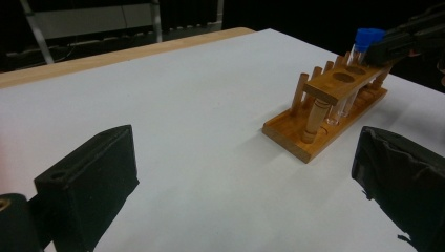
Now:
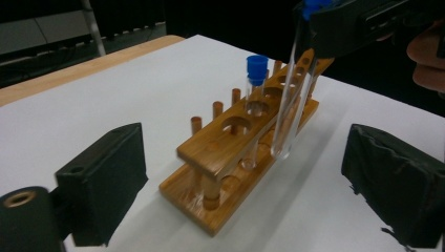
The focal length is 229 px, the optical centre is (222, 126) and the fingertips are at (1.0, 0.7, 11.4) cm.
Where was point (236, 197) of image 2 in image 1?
[325, 140]
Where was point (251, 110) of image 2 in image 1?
[352, 71]
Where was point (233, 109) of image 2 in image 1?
[337, 69]
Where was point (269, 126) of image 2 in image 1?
[366, 82]
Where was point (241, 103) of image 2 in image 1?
[343, 66]
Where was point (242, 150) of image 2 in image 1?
[351, 91]
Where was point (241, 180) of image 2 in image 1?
[327, 130]
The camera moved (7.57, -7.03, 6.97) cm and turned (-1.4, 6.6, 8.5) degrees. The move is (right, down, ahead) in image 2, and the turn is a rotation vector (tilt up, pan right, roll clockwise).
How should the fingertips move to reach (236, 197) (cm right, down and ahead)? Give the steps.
In image 1: (325, 140)
Lens distortion: small
Corrected for the turn = (325, 140) rotated by (1.4, -6.6, -8.5) degrees = (295, 121)
Disparity in y = 121 - 197 = -76 px
Pixels from centre = 121 - 126 = -5 px
Depth = (focal length * move down - pixels from centre * move ahead) / disparity = (229 * (-7.03) - (-5) * 6.97) / (-76) = (-1609.87 - (-34.85)) / (-76) = -1575.02 / (-76) = 20.7 cm
Right of the camera = (x - centre x) * depth / focal length = (236 - 222) * 20.7 / 229 = 1.3 cm
Down from the camera = (y - centre y) * depth / focal length = (197 - 126) * 20.7 / 229 = 6.4 cm
Offset = (right, down, depth) - fingertips = (1.3, 6.4, 20.7) - (1.0, 0.7, 11.4) = (0.3, 5.7, 9.3) cm
Between the fingers? no
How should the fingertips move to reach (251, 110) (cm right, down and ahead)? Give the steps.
In image 1: (352, 71)
Lens distortion: small
Corrected for the turn = (352, 71) rotated by (1.4, -6.6, -8.5) degrees = (311, 52)
Disparity in x = 311 - 251 = 60 px
Pixels from centre = 311 - 222 = 89 px
Depth = (focal length * move right - pixels from centre * move ahead) / disparity = (229 * 7.57 - 89 * 6.97) / 60 = (1733.53 - 620.33) / 60 = 1113.2 / 60 = 18.6 cm
Right of the camera = (x - centre x) * depth / focal length = (251 - 222) * 18.6 / 229 = 2.4 cm
Down from the camera = (y - centre y) * depth / focal length = (110 - 126) * 18.6 / 229 = -1.3 cm
Offset = (right, down, depth) - fingertips = (2.4, -1.3, 18.6) - (1.0, 0.7, 11.4) = (1.4, -2.0, 7.2) cm
Between the fingers? no
